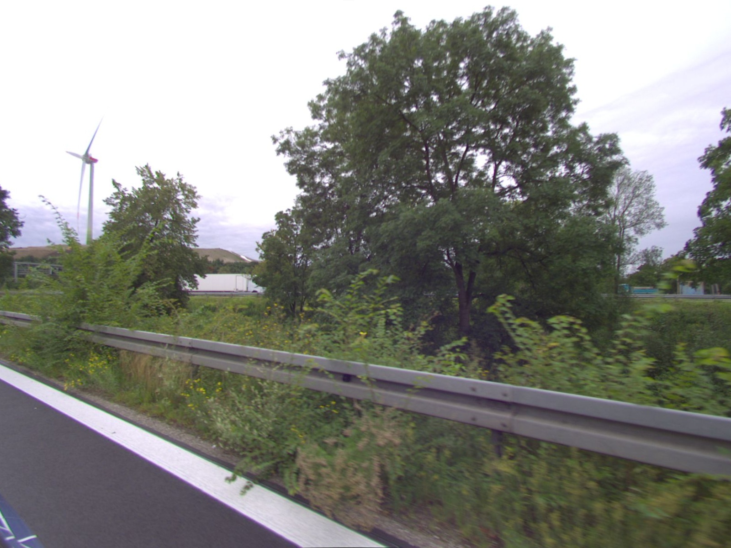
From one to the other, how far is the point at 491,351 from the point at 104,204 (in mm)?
27975

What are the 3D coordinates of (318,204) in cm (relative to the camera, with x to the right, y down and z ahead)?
(-289, -409, 2771)

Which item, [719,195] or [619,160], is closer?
[719,195]

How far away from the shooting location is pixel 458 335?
1695 centimetres

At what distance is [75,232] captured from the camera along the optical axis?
23.8 feet

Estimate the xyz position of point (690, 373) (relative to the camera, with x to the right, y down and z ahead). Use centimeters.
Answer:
(1715, 510, 2465)

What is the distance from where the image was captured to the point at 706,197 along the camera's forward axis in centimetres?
1561

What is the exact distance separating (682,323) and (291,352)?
34563 mm

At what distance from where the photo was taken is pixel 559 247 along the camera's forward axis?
14.4 m

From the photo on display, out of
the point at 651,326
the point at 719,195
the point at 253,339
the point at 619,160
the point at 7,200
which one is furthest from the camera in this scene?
the point at 253,339

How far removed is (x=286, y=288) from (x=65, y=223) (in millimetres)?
36211

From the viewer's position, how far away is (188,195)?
30.4 metres

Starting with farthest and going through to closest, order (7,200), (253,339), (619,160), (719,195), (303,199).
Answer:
(253,339) > (7,200) > (303,199) > (619,160) > (719,195)

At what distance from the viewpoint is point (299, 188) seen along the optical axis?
85.2 feet

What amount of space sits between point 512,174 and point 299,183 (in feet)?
33.4

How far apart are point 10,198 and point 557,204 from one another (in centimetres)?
4242

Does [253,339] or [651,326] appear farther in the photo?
[253,339]

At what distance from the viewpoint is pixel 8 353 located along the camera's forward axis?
26.8 feet

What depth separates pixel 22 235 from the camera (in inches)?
1468

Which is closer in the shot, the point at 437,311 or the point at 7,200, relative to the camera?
the point at 437,311

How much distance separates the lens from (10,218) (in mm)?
36684

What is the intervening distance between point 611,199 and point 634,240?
483 centimetres

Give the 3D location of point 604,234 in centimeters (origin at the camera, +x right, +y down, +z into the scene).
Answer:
(697, -111, 1356)
